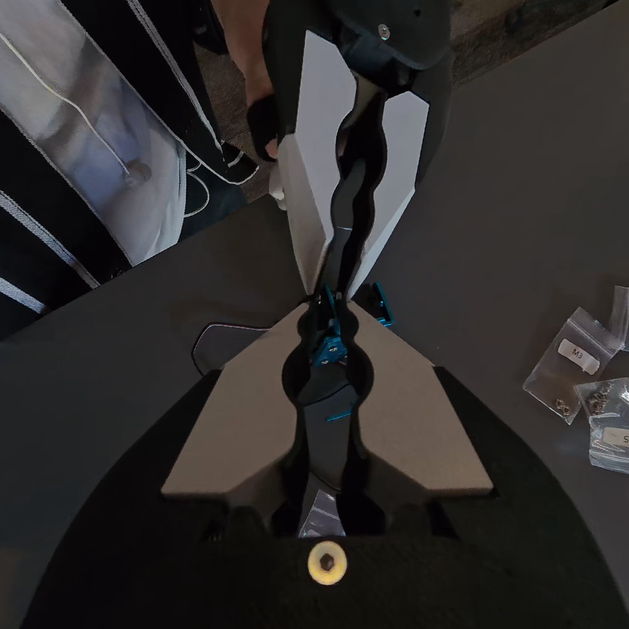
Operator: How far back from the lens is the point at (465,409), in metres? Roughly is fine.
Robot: 0.08
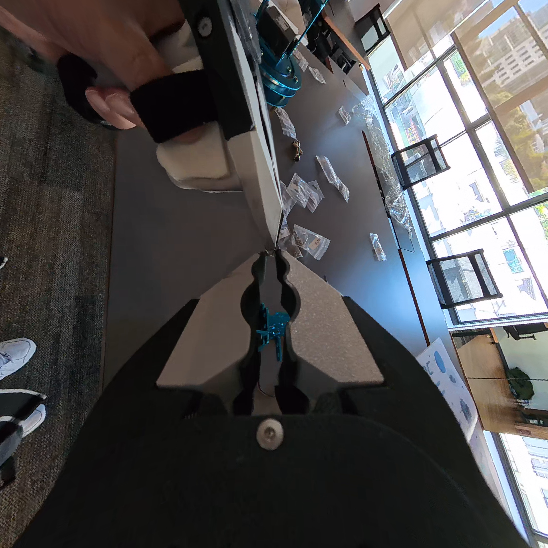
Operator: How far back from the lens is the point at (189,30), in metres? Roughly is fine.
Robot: 0.11
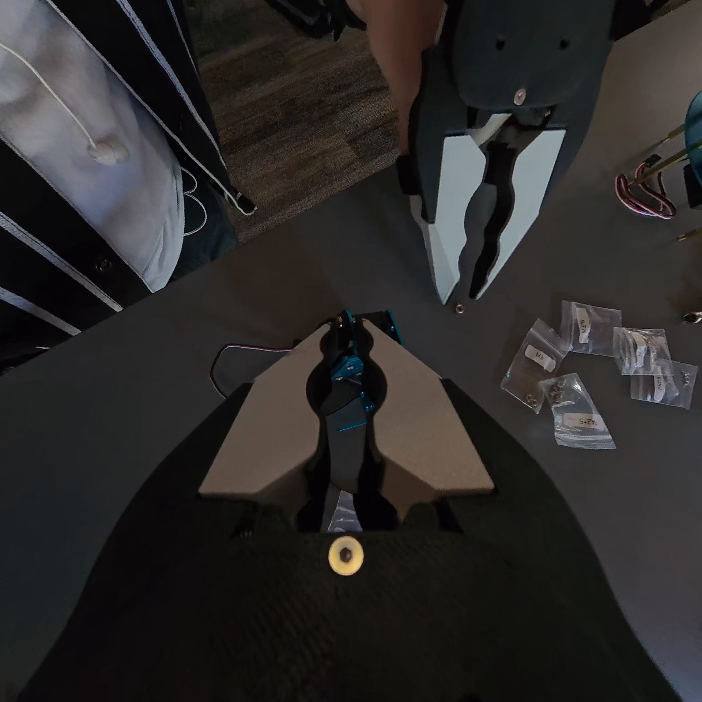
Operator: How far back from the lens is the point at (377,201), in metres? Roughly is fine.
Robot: 0.22
